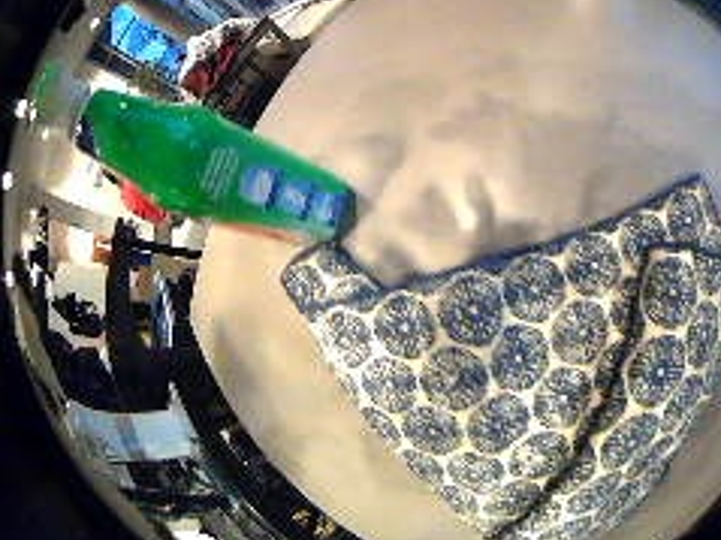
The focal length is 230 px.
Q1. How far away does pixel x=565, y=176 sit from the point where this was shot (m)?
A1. 0.103 m.

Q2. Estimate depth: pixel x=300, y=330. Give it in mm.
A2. 233 mm.

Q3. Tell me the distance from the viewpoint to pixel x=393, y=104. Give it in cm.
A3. 18.4 cm.

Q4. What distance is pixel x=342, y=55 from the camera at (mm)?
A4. 240 mm.

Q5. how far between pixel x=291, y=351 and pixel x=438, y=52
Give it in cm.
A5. 35.1 cm.

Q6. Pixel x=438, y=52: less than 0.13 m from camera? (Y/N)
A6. N.

